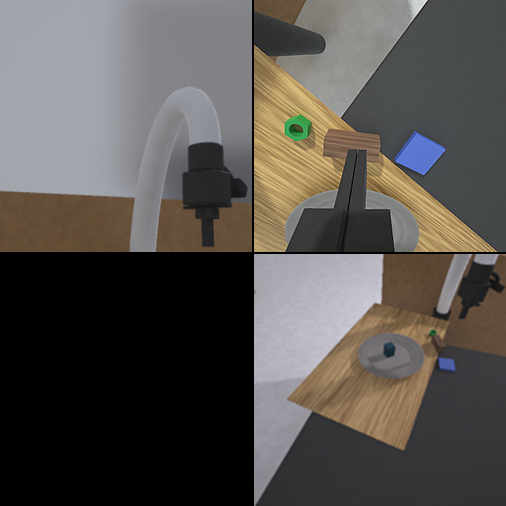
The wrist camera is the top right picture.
To line the gripper up with the block seen at 350,140, it needs to move 2.0 cm to the left.
Depth-wise, along the approach, the nut lies in front of the fingers by 12.7 cm.
The gripper's remaining advance to be level with the tile seen at 419,153 is 13.2 cm.
Seen from the camera, the block seen at 350,140 lies at a depth of 23.4 cm.
Seen from the wrist camera, the nut is offset from the fingertips by 10.4 cm to the left.
